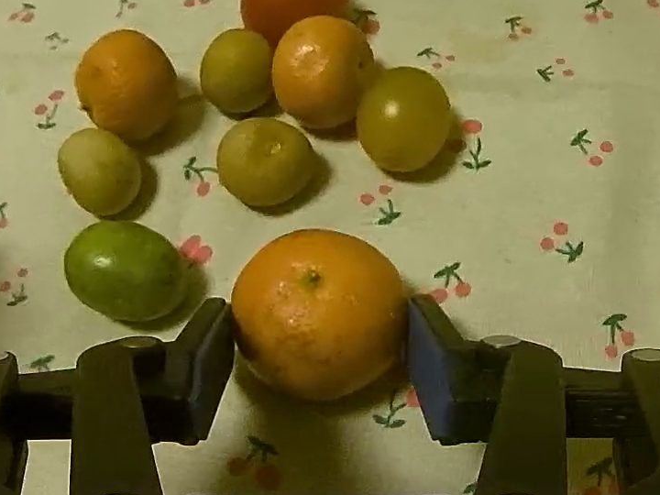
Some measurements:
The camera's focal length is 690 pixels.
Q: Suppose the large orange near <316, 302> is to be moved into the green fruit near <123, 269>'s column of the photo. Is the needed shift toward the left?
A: yes
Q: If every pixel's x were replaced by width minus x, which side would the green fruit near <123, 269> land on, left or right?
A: right
